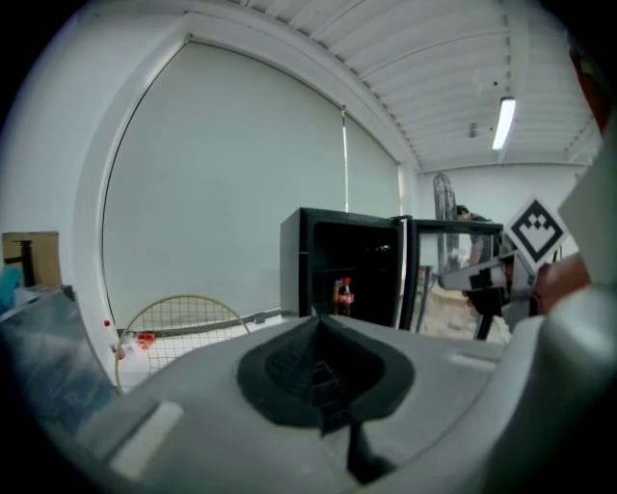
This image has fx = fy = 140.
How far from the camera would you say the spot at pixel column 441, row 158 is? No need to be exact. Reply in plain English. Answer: The depth at the spot at pixel column 441, row 158 is 2.5 metres.
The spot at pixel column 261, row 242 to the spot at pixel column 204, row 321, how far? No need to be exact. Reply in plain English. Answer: A straight line from the spot at pixel column 261, row 242 to the spot at pixel column 204, row 321 would be 0.6 metres long.
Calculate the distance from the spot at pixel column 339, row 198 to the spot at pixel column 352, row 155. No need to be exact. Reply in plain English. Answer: The spot at pixel column 339, row 198 and the spot at pixel column 352, row 155 are 0.6 metres apart.
